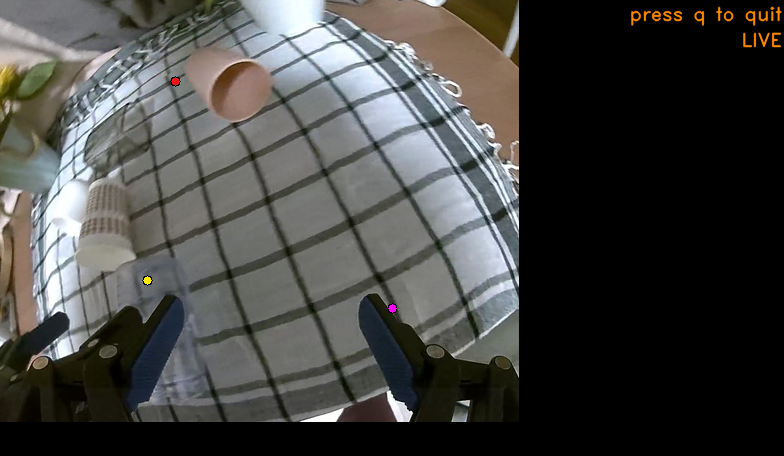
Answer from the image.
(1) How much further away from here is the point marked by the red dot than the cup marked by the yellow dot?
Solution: 11.4 centimetres
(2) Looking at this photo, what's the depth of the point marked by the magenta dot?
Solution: 18.0 centimetres
